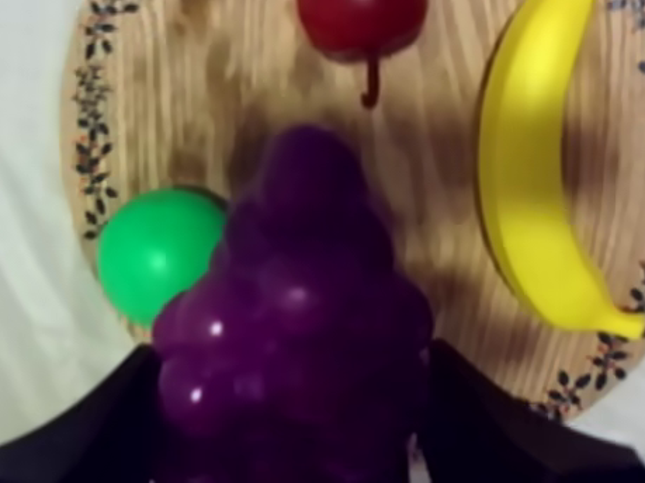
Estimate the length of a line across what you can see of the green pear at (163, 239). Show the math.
True size ≈ 6.7 cm
Opposite edges: (107, 296), (210, 193)
Size in pixels = sqrt((210 - 107)^2 + (296 - 193)^2) = 146 px
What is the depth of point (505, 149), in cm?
18.9
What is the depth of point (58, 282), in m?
0.337
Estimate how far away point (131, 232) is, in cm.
23.1
